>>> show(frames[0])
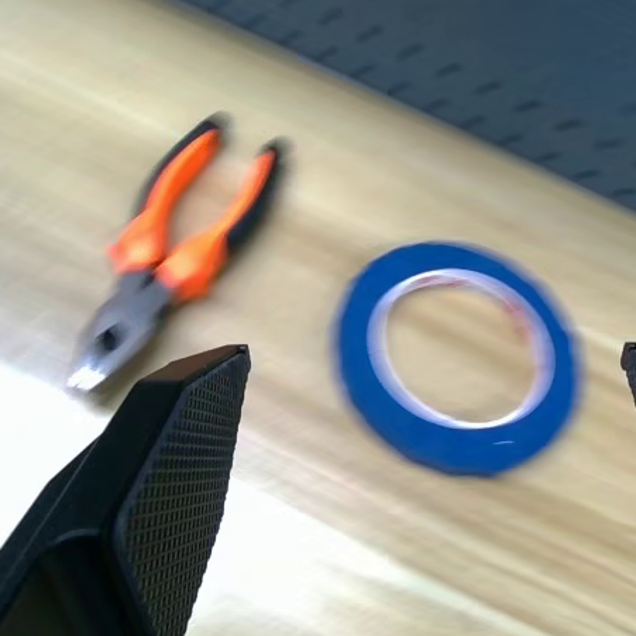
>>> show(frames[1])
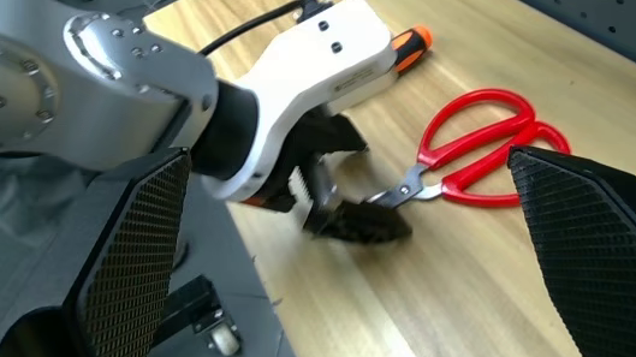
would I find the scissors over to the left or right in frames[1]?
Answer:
right
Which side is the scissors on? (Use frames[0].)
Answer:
left
